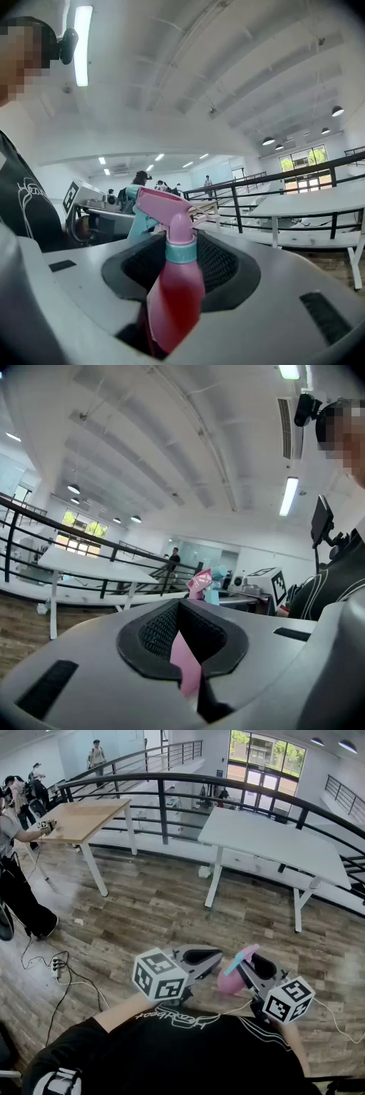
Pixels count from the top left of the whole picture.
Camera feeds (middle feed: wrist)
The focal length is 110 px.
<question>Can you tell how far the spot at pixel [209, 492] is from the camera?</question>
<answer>about 12.1 ft</answer>
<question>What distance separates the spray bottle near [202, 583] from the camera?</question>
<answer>about 0.5 ft</answer>
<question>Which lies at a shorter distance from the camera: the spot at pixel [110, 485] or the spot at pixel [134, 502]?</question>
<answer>the spot at pixel [110, 485]</answer>
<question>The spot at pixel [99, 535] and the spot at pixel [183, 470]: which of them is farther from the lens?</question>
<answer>the spot at pixel [99, 535]</answer>
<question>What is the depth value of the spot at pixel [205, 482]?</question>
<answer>about 10.7 ft</answer>
